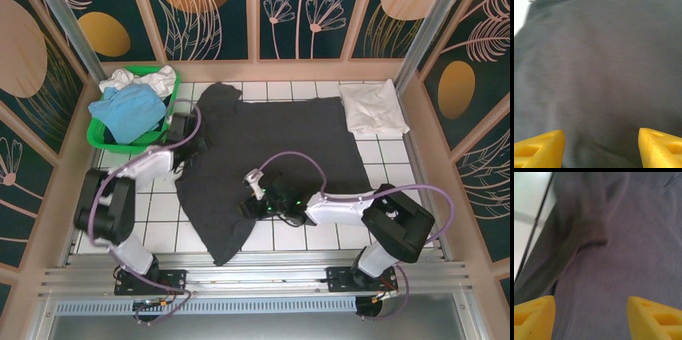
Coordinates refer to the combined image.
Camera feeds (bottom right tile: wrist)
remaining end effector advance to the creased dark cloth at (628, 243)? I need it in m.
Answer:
0.123 m
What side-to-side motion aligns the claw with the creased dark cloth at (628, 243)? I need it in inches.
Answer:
2.1 in to the right
